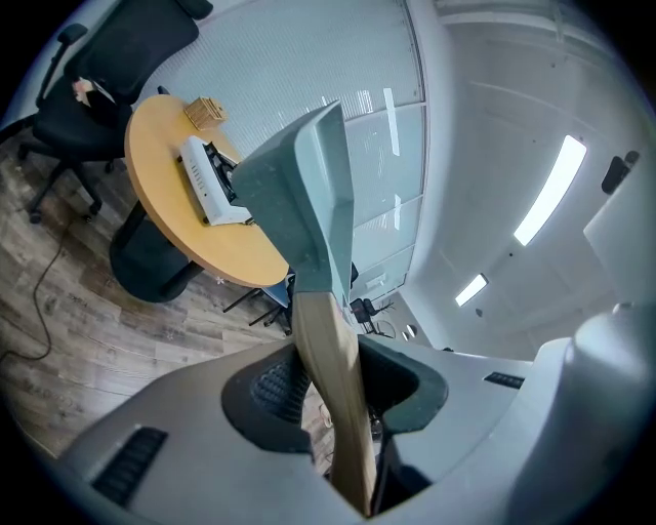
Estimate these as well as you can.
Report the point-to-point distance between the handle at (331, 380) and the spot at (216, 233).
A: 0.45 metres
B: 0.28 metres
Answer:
A
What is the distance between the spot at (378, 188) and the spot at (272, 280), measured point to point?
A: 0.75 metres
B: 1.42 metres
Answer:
B
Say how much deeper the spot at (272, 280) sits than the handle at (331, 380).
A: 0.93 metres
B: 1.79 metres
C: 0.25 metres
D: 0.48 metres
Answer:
D
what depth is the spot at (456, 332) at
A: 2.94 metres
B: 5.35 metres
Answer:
A
